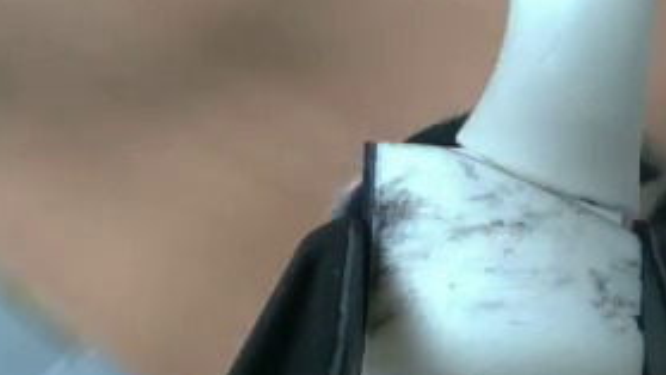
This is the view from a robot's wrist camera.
Operator: how far away is the spot at <242, 132> from the camera in this shot
(Unit: cm)
Robot: 64.3 cm
Operator: please estimate depth for the spot at <490, 22>
(Unit: cm)
Robot: 66.5 cm
Operator: Find which of the spot at <91, 137> and the spot at <263, 220> lies farther from the camera.
Robot: The spot at <91, 137>
Operator: Could you check which is nearer to the camera, the spot at <402, 17> or the spot at <156, 247>?
Robot: The spot at <156, 247>
Operator: What is the depth value of the spot at <108, 125> (cm)?
Robot: 68.2 cm
